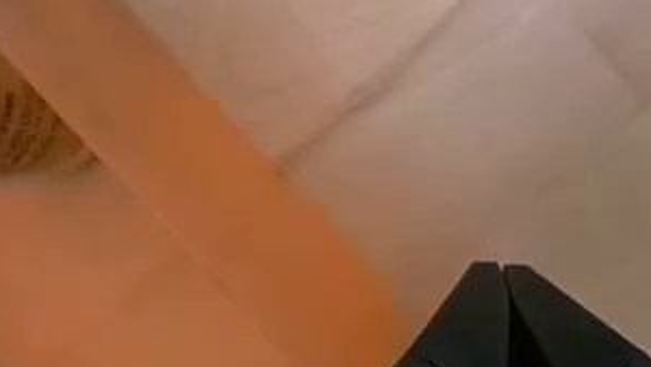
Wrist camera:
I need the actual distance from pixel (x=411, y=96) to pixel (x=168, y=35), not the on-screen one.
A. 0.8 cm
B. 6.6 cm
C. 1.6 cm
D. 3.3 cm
B
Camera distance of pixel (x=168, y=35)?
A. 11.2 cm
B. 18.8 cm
B
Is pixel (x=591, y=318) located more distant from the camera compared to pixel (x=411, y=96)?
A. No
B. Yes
A
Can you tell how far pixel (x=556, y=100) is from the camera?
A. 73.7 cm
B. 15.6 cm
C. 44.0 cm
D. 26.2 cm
B
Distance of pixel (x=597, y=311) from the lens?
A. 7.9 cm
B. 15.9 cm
B
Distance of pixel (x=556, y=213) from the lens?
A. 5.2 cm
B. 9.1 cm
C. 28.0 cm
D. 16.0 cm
D
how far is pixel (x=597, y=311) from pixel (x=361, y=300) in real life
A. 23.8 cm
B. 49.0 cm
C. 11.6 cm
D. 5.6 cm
D
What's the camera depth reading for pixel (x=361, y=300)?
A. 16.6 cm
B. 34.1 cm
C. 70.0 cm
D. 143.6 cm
A
